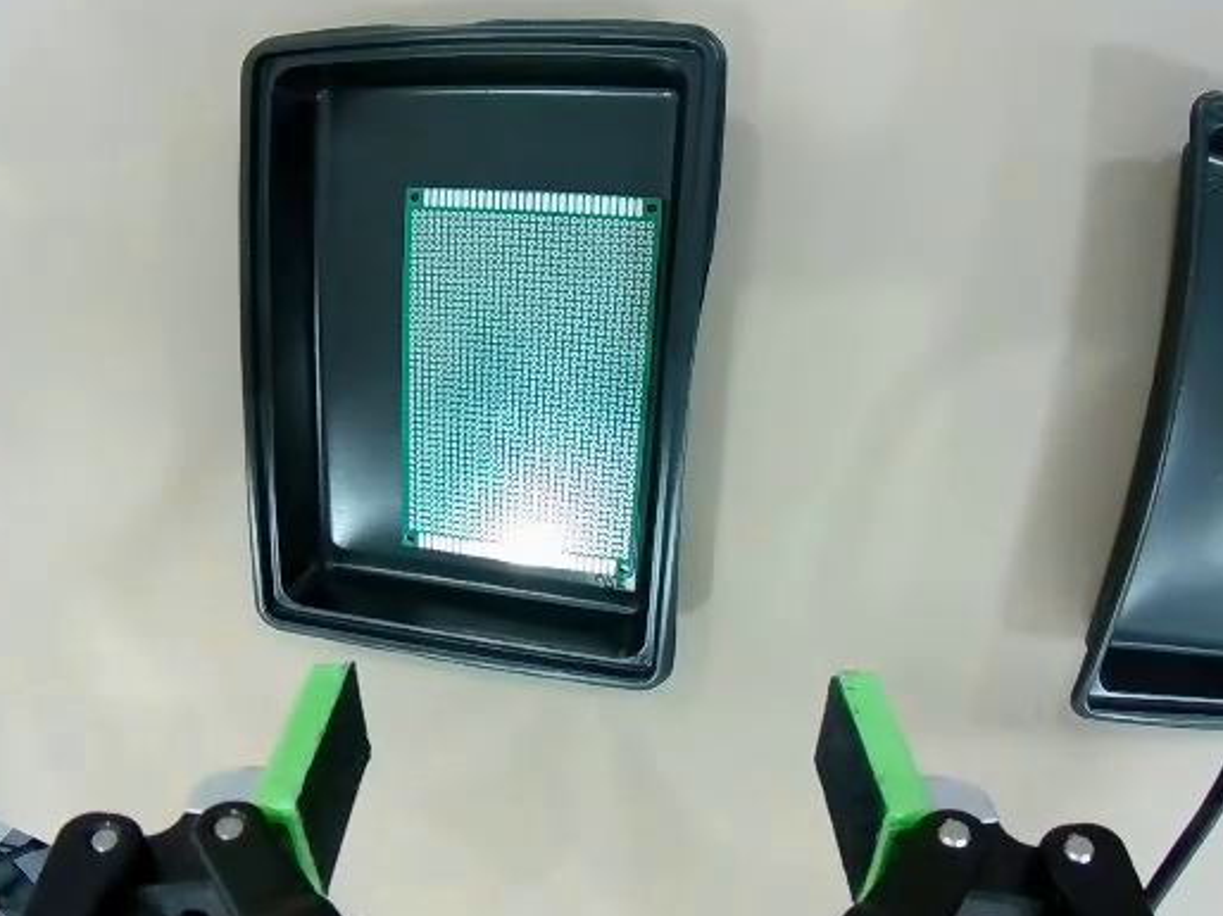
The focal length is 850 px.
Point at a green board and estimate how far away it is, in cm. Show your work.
Pixel: (536, 384)
Endpoints: (515, 564), (534, 191)
Span in the image = sqrt((534 - 515)^2 + (564 - 191)^2) = 373 px
True span: about 12.1 cm
Distance from the camera = focal length * true span / span in the image = 850 * 12.1 / 373 = 27.6 cm
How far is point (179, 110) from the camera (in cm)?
26.2
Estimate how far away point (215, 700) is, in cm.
32.9
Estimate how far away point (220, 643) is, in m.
0.32
